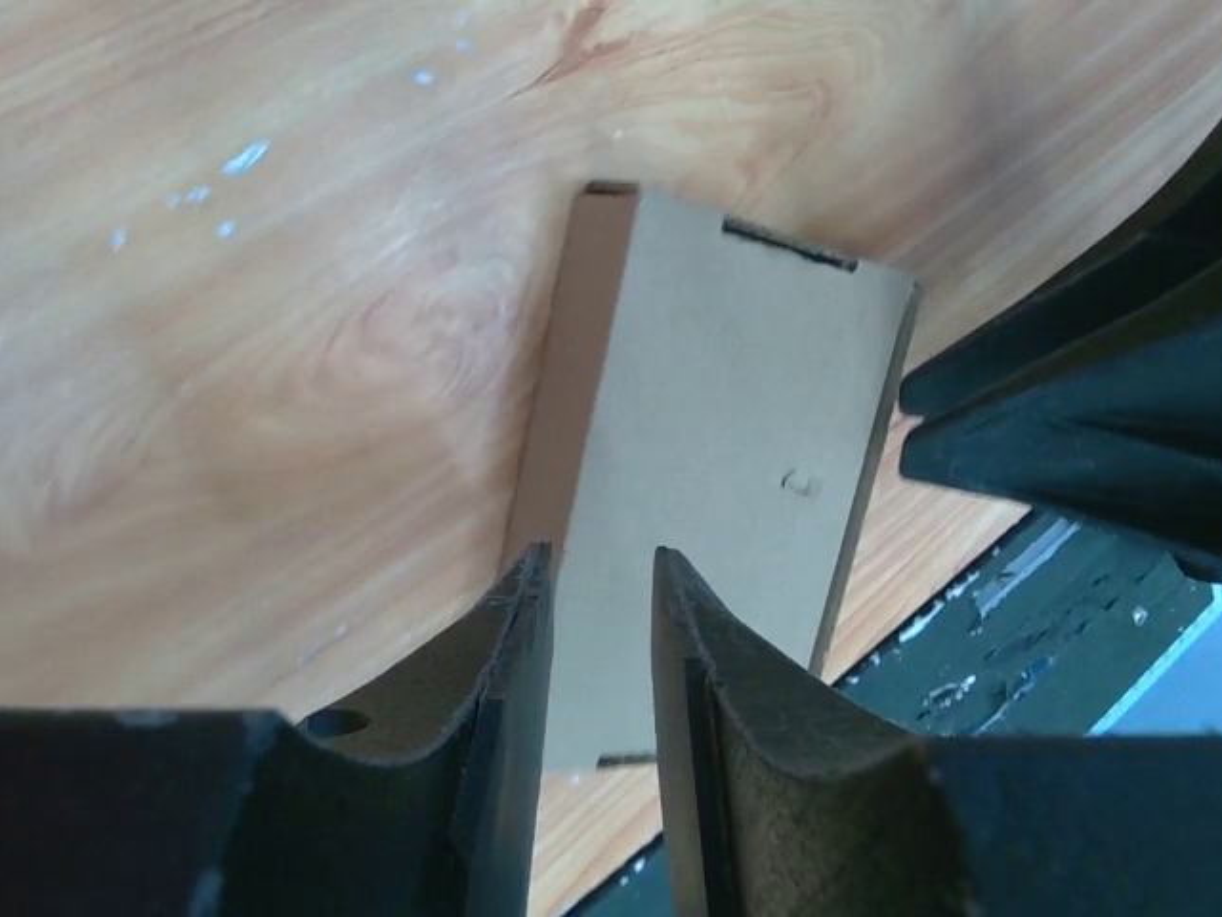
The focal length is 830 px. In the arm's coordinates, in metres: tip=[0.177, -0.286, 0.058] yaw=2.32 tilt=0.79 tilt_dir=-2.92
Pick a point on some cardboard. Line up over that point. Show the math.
Cardboard: pixel (726, 342)
Going straight down, the gripper lands at: (514, 502)
Offset right in the picture: about 0.041 m
Offset up in the picture: about 0.037 m
Picture right, in the arm's axes = (cos(yaw), sin(yaw)) = (cos(2.32), sin(2.32)) = (-0.681, 0.732)
Picture up, in the arm's axes = (-sin(yaw), cos(yaw)) = (-0.732, -0.681)
Move = offset right * picture right + offset up * picture up = 0.041 * (-0.681, 0.732) + 0.037 * (-0.732, -0.681) = (-0.055, 0.005) m
New position = tip + move = (0.177, -0.286) + (-0.055, 0.005) = (0.122, -0.281) m
Distance to move = sqrt((-0.055)^2 + 0.005^2) = 0.055 m
Already lined up (within 0.02 m)? 0.055 >= 0.02, so no
